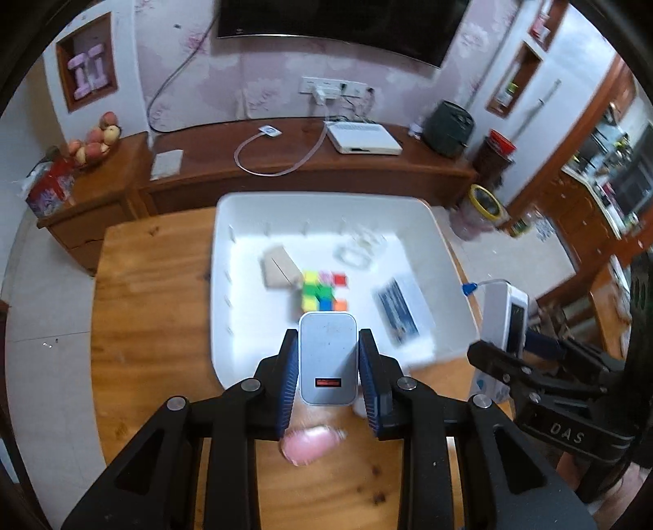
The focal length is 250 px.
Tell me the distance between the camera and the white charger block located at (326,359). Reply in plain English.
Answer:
Looks like 11.0 cm.
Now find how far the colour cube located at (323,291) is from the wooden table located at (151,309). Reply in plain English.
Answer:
24.1 cm
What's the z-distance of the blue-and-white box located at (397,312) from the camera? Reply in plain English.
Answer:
Somewhere near 32.3 cm.
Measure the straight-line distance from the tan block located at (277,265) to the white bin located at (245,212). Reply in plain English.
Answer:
Looks like 8.6 cm.
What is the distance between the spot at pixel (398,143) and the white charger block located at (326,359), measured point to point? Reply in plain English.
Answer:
Straight line: 131.4 cm.
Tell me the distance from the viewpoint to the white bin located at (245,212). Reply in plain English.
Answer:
It's roughly 32.3 cm from the lens.
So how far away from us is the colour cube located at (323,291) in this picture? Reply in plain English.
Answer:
Roughly 29.3 cm.
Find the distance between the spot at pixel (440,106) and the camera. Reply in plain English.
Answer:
Approximately 104.1 cm.
